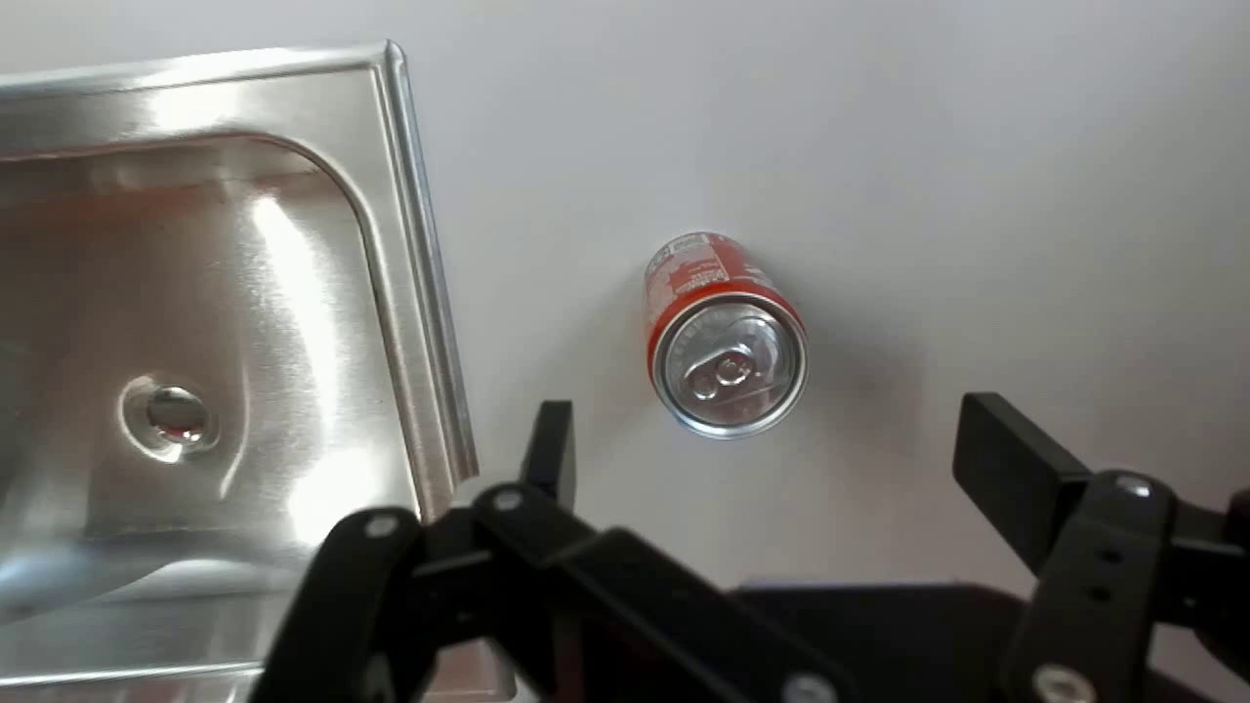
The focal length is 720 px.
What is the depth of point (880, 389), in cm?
36.1
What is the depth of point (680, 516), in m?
0.391
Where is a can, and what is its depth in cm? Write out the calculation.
Pixel: (727, 338)
Endpoints: (647, 338), (805, 332)
Size in pixels = √((805 − 647)² + (338 − 332)²) = 158 px
Actual size ≈ 5.3 cm
Distance from the camera = focal length × actual size / size in pixels = 720 × 5.3 / 158 = 24.2 cm
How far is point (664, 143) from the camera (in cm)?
32.1
